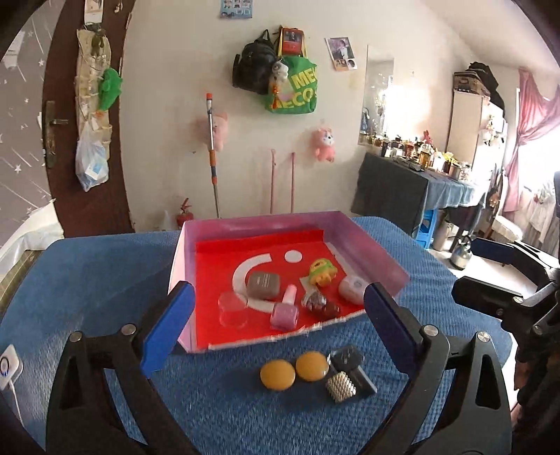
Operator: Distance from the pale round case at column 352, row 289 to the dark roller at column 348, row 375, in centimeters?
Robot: 13.6 centimeters.
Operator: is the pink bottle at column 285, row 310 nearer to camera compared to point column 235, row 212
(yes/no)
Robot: Yes.
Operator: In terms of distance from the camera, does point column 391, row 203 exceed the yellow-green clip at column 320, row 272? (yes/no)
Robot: Yes.
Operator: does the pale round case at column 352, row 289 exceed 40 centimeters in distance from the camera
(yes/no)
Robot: No.
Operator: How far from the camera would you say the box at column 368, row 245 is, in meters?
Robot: 0.359 meters.
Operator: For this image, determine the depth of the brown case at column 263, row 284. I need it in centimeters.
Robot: 30.9 centimeters.
